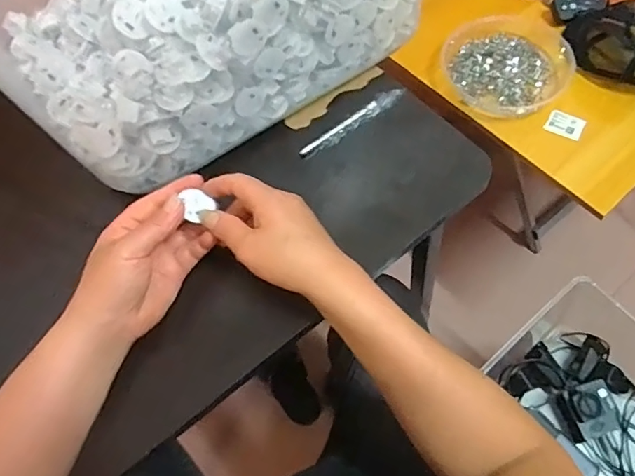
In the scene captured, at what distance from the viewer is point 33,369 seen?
1.350 feet

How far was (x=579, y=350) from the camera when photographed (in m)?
0.770

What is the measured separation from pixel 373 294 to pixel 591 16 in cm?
80.2

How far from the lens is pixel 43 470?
39.1 centimetres

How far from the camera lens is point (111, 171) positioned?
19.42 inches

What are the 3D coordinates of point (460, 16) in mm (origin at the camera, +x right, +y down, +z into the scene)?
(278, -429, 929)

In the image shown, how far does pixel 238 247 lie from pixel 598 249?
1056 mm

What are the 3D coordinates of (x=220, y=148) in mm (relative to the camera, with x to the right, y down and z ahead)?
(-95, -92, 533)

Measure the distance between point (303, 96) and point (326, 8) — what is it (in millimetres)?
101

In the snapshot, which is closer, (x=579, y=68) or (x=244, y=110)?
(x=244, y=110)

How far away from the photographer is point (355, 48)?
530 mm

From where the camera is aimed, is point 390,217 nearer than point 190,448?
Yes

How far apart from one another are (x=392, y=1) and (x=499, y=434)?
16.94 inches

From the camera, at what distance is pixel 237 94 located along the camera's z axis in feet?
1.599

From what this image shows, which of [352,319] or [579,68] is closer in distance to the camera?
[352,319]

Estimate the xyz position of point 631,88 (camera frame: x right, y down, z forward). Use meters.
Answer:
(0.569, -0.272, 0.826)

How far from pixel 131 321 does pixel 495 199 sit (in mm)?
1033

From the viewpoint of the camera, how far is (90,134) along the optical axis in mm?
487

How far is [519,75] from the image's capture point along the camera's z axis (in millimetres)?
858

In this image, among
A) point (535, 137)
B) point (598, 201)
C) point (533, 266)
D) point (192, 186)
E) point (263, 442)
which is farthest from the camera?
point (533, 266)

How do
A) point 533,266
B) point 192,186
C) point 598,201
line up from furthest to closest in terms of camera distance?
point 533,266
point 598,201
point 192,186

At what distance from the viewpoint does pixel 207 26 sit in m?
0.443

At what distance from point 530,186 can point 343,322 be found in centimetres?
93.6
